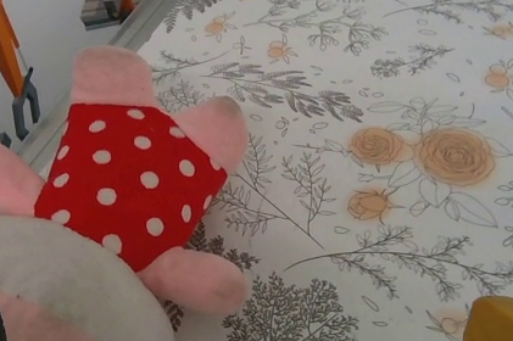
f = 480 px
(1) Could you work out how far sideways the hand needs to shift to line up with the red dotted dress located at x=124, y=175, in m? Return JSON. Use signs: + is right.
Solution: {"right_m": -0.045}
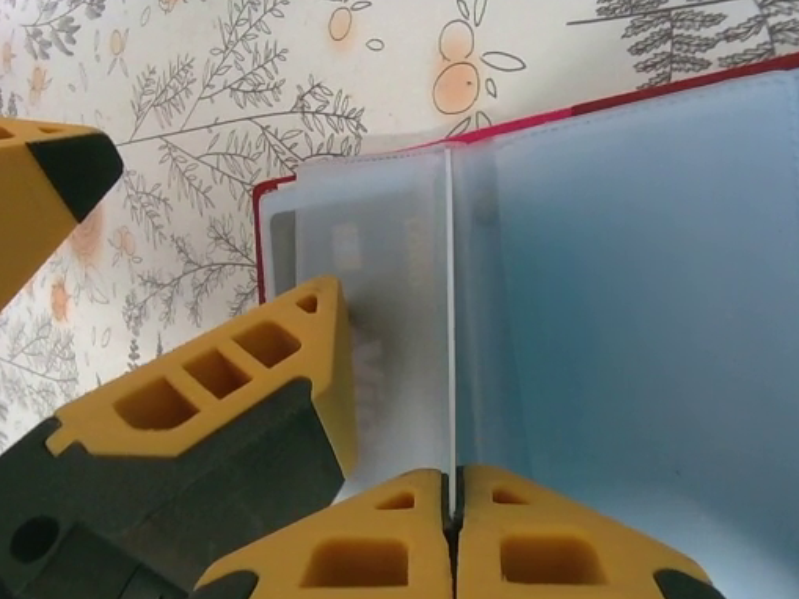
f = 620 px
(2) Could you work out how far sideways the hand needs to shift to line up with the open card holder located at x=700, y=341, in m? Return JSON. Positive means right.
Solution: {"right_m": 0.039}
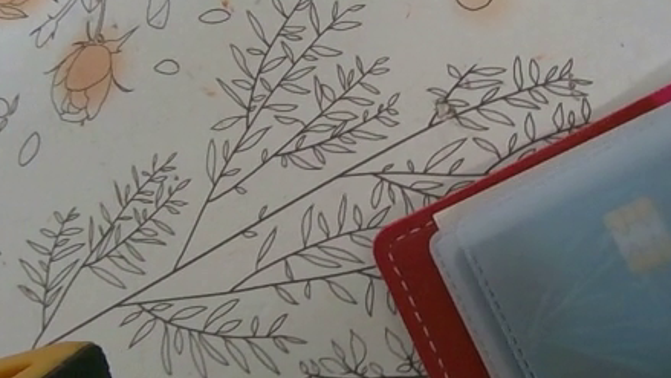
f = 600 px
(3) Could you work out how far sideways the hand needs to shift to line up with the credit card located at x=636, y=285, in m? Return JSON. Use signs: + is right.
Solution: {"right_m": 0.040}
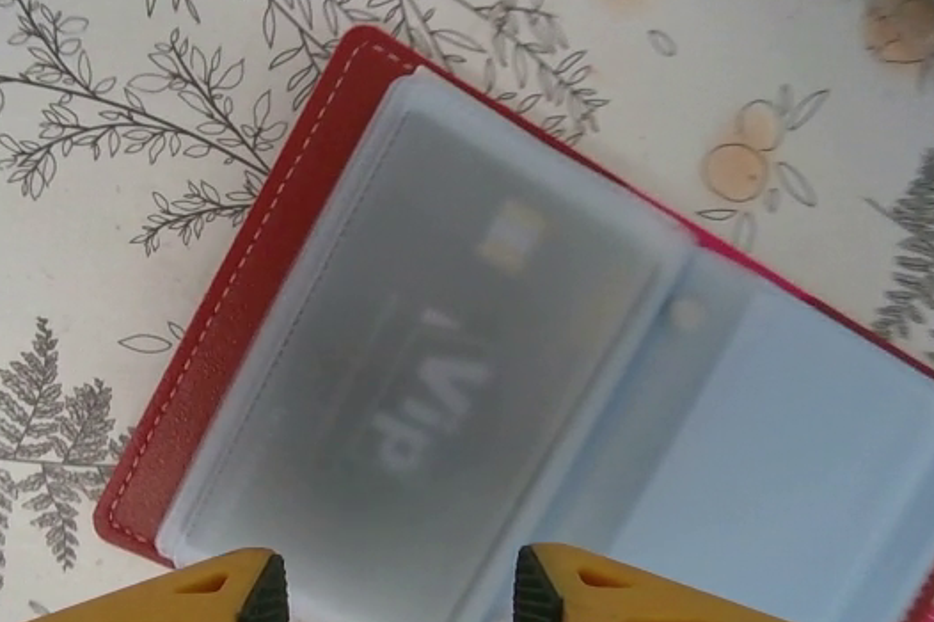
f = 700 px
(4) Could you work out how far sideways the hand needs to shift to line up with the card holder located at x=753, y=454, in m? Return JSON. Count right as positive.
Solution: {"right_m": 0.071}
